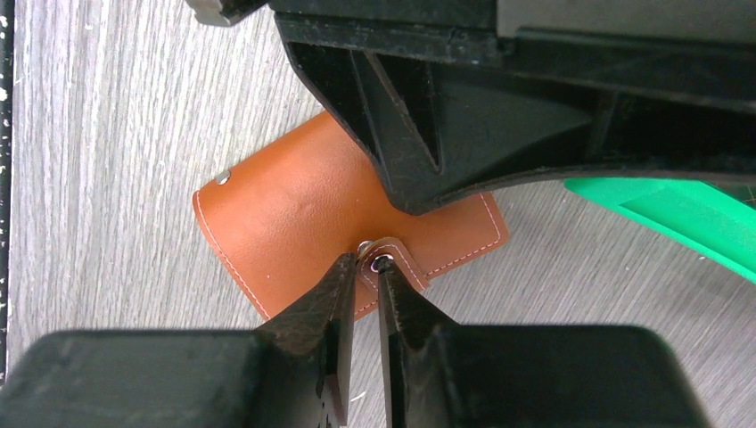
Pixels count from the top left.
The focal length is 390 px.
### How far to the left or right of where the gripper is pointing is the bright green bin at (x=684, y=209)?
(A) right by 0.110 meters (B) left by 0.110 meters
A

